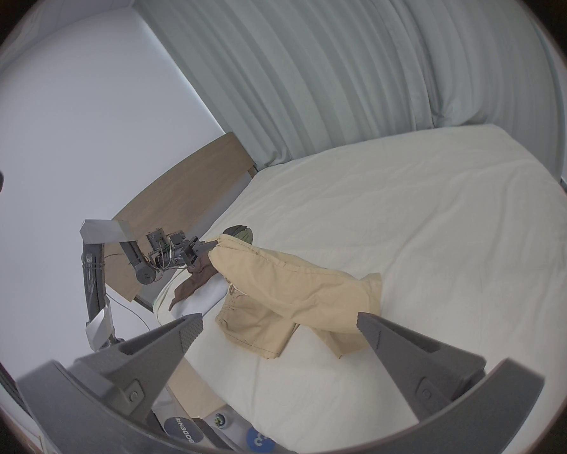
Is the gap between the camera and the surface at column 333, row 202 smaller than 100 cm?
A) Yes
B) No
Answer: A)
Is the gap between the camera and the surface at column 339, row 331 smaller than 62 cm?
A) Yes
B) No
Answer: A)
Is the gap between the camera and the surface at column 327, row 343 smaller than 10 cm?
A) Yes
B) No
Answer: B)
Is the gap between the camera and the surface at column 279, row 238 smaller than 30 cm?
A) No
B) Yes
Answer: A)
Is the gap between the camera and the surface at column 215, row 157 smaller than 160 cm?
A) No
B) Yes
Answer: B)
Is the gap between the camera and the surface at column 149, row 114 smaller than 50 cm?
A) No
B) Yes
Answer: A)
